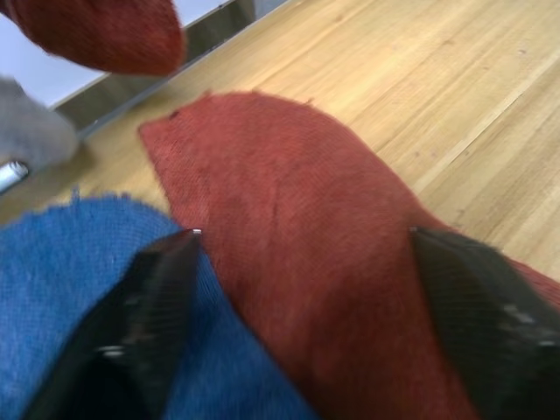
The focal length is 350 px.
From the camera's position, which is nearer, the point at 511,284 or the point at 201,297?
the point at 511,284

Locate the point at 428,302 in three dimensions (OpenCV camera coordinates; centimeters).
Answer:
(3.8, 2.3, 8.5)

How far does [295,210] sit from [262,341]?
0.120ft

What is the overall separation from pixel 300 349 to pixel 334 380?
1.1cm

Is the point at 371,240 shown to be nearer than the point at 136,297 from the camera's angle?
No

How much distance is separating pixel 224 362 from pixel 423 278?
5.4cm

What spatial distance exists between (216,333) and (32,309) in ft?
0.140

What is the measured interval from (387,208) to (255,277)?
0.043 meters

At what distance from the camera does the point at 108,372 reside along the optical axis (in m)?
0.053

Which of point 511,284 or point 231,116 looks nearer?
point 511,284

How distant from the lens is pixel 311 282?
0.089 m

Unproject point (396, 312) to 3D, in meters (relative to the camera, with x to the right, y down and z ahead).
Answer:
(0.030, 0.025, 0.085)

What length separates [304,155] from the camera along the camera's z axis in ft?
0.357

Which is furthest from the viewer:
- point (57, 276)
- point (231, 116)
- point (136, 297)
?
point (231, 116)

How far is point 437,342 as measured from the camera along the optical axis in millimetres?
80

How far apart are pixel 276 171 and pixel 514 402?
7.8 cm

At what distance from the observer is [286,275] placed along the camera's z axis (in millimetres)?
92

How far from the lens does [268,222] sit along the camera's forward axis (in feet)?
0.327

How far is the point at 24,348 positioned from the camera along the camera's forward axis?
0.077 meters

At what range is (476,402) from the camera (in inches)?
2.65

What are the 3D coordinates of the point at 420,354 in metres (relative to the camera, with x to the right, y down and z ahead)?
(0.034, 0.033, 0.079)

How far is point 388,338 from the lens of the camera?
8.2 centimetres

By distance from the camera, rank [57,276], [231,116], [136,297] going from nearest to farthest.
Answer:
[136,297], [57,276], [231,116]
